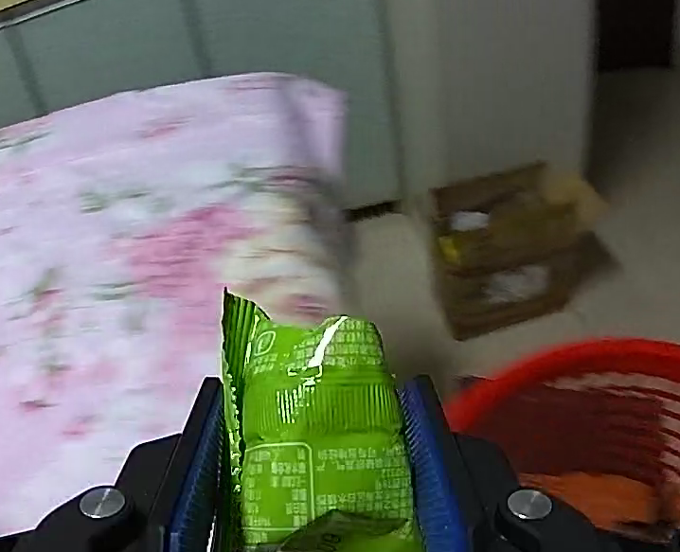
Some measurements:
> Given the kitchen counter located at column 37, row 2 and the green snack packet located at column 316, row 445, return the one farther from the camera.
The kitchen counter
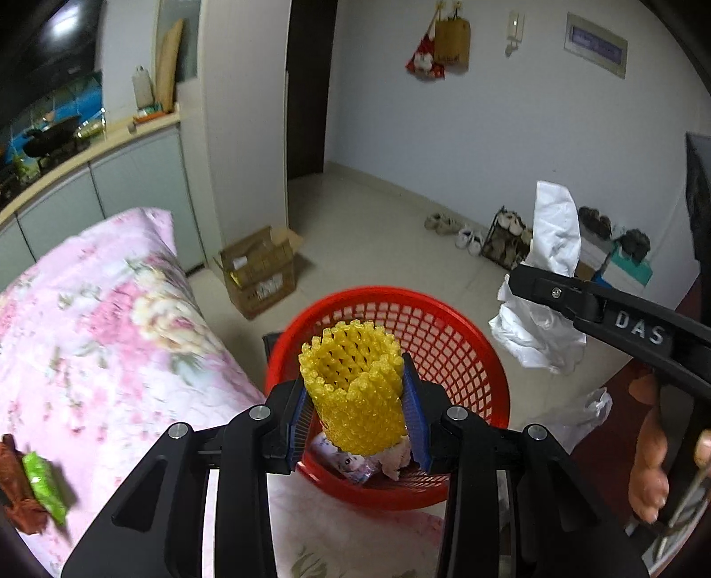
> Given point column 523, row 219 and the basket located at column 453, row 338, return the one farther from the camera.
Point column 523, row 219
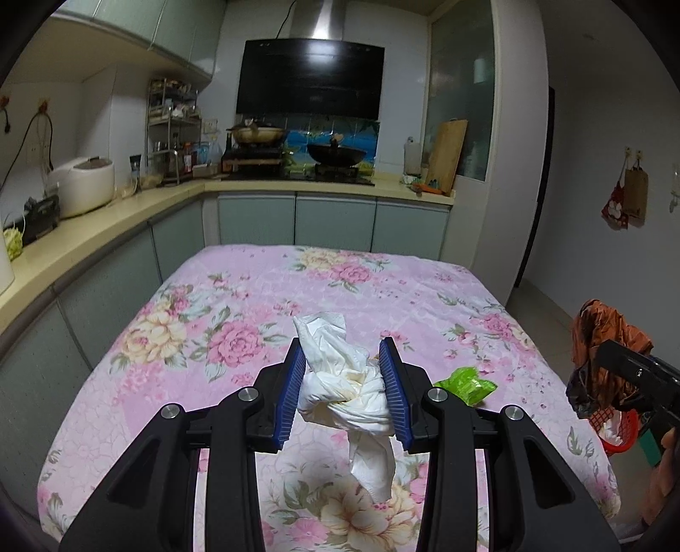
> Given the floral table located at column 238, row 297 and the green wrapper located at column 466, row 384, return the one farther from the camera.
The floral table
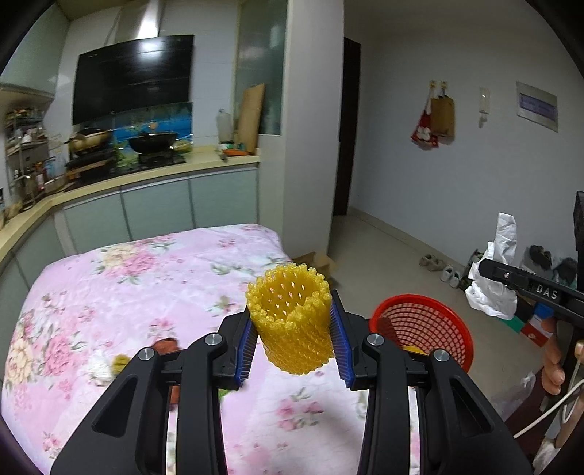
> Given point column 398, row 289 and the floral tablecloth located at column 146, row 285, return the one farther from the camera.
Point column 398, row 289
